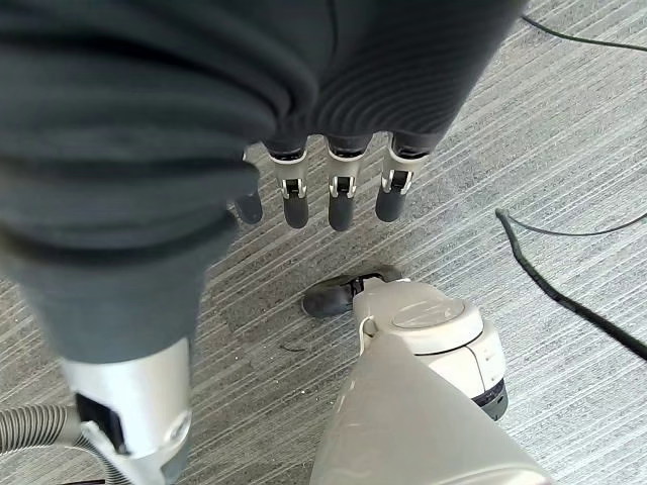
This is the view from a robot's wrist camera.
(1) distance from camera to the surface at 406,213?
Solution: 568 mm
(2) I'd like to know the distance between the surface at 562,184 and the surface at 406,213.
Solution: 260 mm
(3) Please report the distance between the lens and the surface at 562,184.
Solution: 540 mm
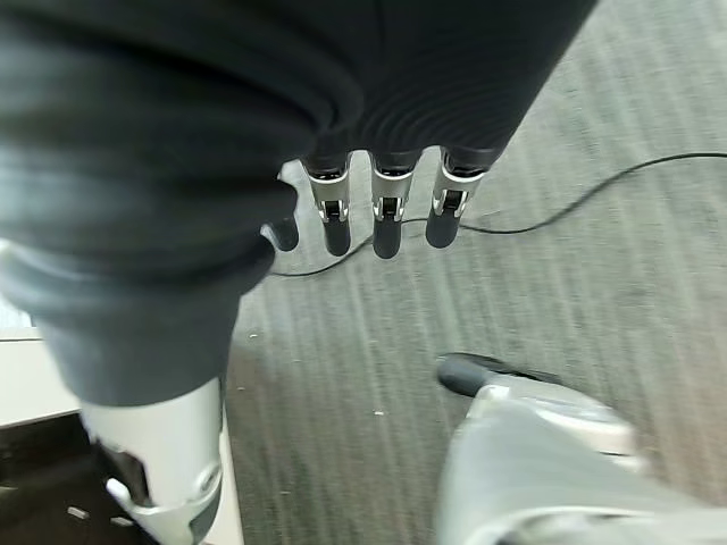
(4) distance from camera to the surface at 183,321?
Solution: 62 mm
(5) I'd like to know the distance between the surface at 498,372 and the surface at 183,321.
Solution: 588 mm
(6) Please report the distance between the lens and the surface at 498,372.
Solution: 571 mm
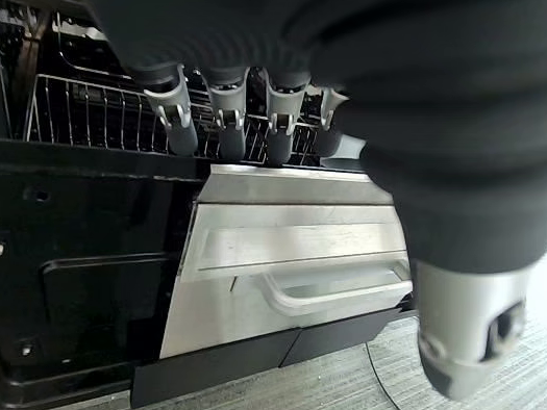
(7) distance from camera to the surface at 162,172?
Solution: 170 mm
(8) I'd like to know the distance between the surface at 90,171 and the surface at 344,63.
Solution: 139 mm
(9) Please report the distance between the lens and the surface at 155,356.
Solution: 265 mm
